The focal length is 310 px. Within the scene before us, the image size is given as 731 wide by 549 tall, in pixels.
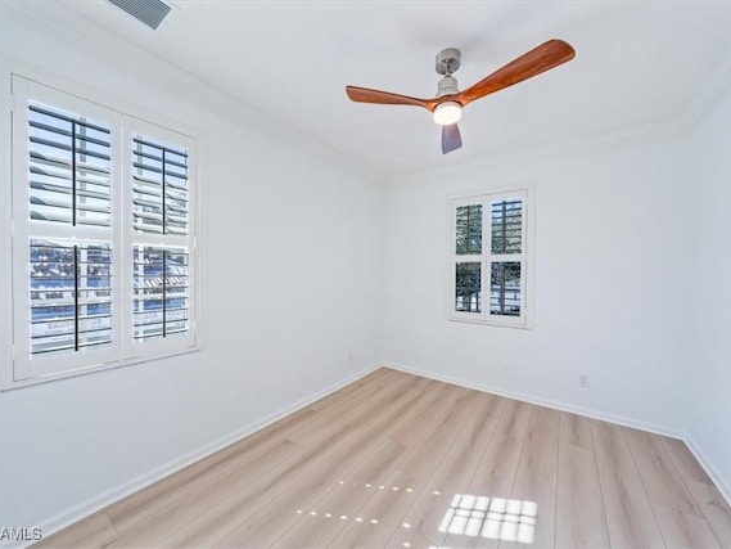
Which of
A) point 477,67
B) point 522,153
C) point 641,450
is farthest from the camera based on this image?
point 522,153

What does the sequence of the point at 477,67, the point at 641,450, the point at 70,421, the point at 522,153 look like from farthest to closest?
the point at 522,153, the point at 641,450, the point at 477,67, the point at 70,421

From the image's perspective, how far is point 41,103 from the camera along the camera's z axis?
1.53 meters

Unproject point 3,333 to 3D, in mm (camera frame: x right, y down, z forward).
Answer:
(-1658, 270, 1424)

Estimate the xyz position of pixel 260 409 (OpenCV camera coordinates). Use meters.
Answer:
(-0.89, 1.15, 2.66)

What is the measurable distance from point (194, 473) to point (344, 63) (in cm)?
279

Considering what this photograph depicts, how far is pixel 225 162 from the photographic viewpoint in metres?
2.37

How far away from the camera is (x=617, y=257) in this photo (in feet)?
9.34

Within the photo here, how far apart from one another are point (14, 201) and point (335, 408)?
267cm

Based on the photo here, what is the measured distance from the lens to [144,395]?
1.93 meters

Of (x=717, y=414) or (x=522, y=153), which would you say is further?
(x=522, y=153)

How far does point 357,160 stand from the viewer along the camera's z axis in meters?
3.57

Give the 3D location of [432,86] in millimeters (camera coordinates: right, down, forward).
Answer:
(451, -1267, 2120)

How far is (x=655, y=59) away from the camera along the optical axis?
1851mm

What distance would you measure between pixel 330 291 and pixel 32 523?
252 centimetres

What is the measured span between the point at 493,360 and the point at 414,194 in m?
2.24

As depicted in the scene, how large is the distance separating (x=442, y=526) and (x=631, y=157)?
128 inches

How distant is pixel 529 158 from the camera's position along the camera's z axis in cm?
324

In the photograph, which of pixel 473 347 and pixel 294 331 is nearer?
pixel 294 331

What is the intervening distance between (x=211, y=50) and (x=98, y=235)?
4.07 ft

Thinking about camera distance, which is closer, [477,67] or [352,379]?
[477,67]

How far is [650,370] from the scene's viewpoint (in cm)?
272

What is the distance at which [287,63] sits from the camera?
1935 millimetres
